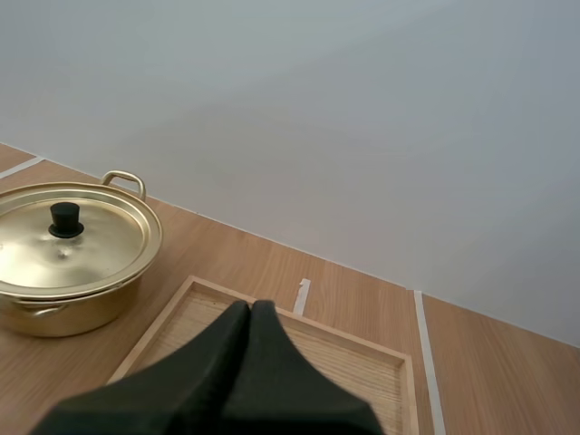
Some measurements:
How far is the tray near (362, 358) from where the picture was taken? (in mm)
approximately 380 mm
How far is the pot near (68, 258) from where the picture was taken? (in mm)
approximately 301 mm
How far is the spot at pixel (528, 306) from where the picture was taken? (in mm)
approximately 497 mm
How far is the spot at pixel (168, 149) from where the picture was taken? (in mm)
approximately 493 mm
How far is the spot at pixel (297, 318) from where the picture was taken? (in mm)
approximately 383 mm
